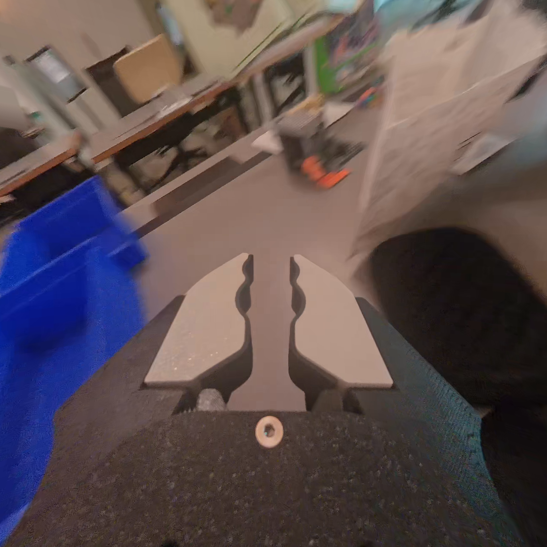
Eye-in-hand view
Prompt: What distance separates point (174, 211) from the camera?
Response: 54.2 centimetres

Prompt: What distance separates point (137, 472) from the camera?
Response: 4.3 centimetres

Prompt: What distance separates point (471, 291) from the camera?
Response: 21.4 centimetres

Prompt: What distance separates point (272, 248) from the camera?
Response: 36.4 centimetres

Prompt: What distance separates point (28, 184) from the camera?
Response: 134.4 centimetres

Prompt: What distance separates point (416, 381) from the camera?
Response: 6.4 centimetres

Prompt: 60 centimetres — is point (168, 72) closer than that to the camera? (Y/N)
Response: N

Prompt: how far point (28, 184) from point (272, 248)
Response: 180.2 centimetres

